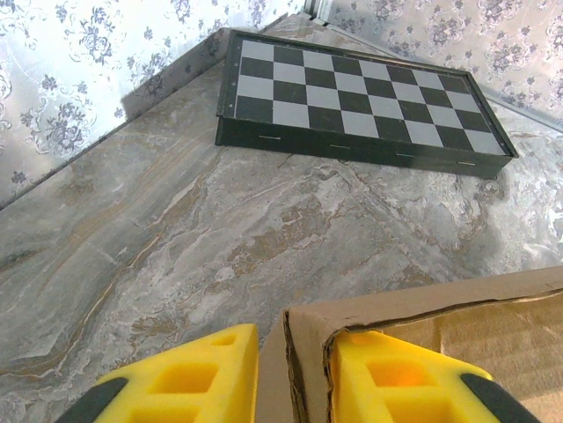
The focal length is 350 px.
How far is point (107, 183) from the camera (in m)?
0.329
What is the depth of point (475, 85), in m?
0.494
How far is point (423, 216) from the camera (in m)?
0.380
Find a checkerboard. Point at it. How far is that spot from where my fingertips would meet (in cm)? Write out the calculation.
Where the fingertips would meet: pixel (290, 342), depth ≈ 9.3 cm
Checkerboard: pixel (290, 85), depth ≈ 40.9 cm
Ahead = object depth − fingertip depth = 40.9 − 9.3 = 31.6 cm
Right of the fingertips ≈ 0.5 cm
Down from the fingertips ≈ -18.5 cm
Distance = √(ahead² + right² + down²) = √(31.6² + 0.5² + (-18.5)²) = 36.6 cm
